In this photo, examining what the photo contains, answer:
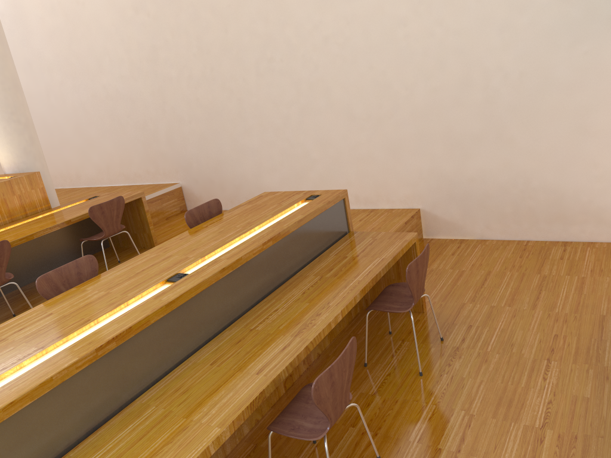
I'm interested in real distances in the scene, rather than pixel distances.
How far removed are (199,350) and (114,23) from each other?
17.2 feet

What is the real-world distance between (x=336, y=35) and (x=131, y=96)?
9.87 ft

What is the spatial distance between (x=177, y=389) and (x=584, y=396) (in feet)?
6.64

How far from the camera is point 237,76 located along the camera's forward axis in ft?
18.9

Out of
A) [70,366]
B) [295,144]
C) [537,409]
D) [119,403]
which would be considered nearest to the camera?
[70,366]

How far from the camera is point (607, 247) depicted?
4.33m

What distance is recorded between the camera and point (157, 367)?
2406mm

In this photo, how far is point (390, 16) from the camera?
472cm

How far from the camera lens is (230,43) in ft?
18.6

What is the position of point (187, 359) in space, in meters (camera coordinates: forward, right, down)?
(2.53, -0.56, 0.63)

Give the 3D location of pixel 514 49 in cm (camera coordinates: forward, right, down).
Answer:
(430, 170, -146)

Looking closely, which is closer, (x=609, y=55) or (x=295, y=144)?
(x=609, y=55)

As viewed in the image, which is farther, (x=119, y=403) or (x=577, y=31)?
(x=577, y=31)

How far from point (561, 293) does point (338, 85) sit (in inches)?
110

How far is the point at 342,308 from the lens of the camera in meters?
2.77

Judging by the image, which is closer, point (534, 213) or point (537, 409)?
point (537, 409)

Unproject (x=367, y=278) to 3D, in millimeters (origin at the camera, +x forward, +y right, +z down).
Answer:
(3075, 359, 289)

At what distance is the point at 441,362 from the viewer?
3.20 meters

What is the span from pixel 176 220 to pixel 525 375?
4.57 metres

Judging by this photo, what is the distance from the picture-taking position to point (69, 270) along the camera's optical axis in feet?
9.87

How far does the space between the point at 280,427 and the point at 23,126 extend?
15.4 ft

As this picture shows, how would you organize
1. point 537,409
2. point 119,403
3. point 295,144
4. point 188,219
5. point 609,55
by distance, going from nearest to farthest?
point 119,403, point 537,409, point 188,219, point 609,55, point 295,144

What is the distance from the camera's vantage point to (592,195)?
172 inches
